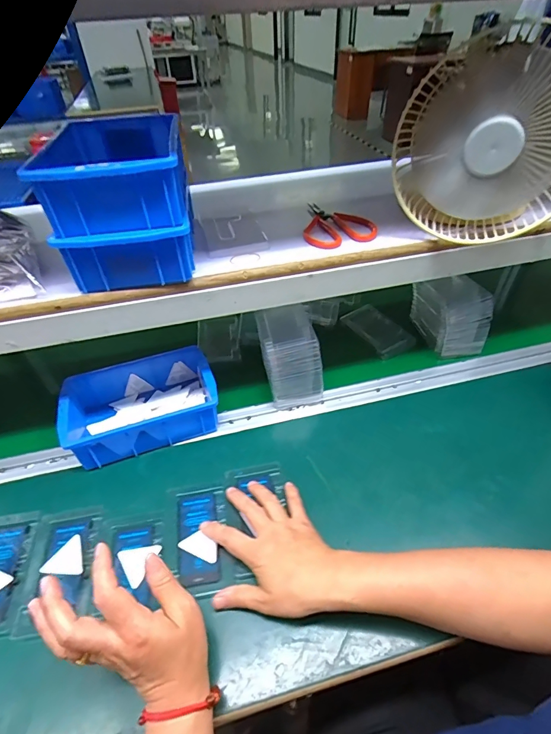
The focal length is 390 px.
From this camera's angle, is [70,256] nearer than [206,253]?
Yes

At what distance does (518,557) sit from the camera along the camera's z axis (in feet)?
1.163

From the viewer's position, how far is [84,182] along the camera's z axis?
0.334m

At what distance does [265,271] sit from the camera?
17.50 inches

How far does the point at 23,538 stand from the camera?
1.473 feet

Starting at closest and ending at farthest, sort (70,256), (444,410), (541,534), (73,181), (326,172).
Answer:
(73,181), (70,256), (541,534), (444,410), (326,172)

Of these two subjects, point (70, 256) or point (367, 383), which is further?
point (367, 383)

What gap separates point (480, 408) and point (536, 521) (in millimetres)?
176

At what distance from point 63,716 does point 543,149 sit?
2.412 feet

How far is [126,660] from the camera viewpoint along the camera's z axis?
0.304m

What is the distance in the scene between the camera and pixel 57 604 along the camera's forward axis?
0.300m

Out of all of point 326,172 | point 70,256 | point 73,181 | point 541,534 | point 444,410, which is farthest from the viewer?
point 326,172

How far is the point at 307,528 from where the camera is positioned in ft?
1.382

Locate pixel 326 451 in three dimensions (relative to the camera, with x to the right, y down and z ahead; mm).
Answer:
(69, 115, 523)

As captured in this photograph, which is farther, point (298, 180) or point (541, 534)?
point (298, 180)

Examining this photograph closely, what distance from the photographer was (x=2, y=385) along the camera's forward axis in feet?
2.418

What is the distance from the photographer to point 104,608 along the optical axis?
0.991 feet

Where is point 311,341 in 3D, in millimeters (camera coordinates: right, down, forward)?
(48, -35, 522)

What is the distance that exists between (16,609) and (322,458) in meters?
0.373

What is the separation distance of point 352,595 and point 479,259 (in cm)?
42.9

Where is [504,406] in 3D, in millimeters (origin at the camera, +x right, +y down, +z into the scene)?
(343, 59, 584)

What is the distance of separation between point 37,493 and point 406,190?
1.995ft

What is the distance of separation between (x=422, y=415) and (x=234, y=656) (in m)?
0.386
